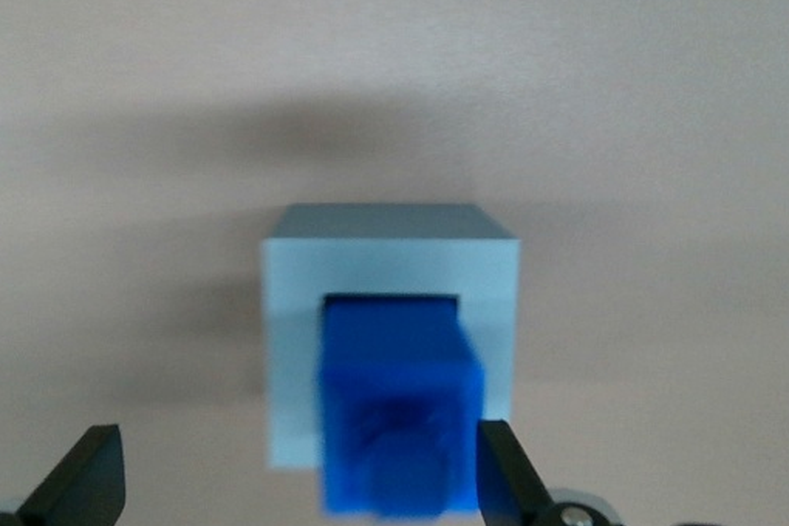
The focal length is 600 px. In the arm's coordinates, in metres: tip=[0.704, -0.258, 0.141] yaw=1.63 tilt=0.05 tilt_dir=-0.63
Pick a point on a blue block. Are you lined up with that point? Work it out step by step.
Blue block: at (398, 418)
Spot straight below the gripper: (310, 391)
Offset right in the picture ≈ 0.025 m
Offset up in the picture ≈ -0.008 m
Picture right, in the arm's axes = (cos(yaw), sin(yaw)) = (cos(1.63), sin(1.63)) = (-0.059, 0.998)
Picture up, in the arm's axes = (-sin(yaw), cos(yaw)) = (-0.998, -0.059)
Move = offset right × picture right + offset up × picture up = 0.025 × (-0.059, 0.998) + (-0.008) × (-0.998, -0.059) = (0.007, 0.025) m
New position = tip + move = (0.704, -0.258) + (0.007, 0.025) = (0.711, -0.233) m
Length of the move = √(0.007² + 0.025²) = 0.026 m
Lined up (within 0.02 m)? 0.026 ≥ 0.02, so no
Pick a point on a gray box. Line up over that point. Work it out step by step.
Gray box: at (385, 246)
Spot straight below the gripper: (310, 391)
Offset right in the picture ≈ 0.024 m
Offset up in the picture ≈ 0.030 m
Picture right, in the arm's axes = (cos(yaw), sin(yaw)) = (cos(1.63), sin(1.63)) = (-0.059, 0.998)
Picture up, in the arm's axes = (-sin(yaw), cos(yaw)) = (-0.998, -0.059)
Move = offset right × picture right + offset up × picture up = 0.024 × (-0.059, 0.998) + 0.030 × (-0.998, -0.059) = (-0.031, 0.022) m
New position = tip + move = (0.704, -0.258) + (-0.031, 0.022) = (0.673, -0.236) m
Length of the move = √((-0.031)² + 0.022²) = 0.038 m
Lined up to begin with (within 0.02 m)? 0.038 ≥ 0.02, so no
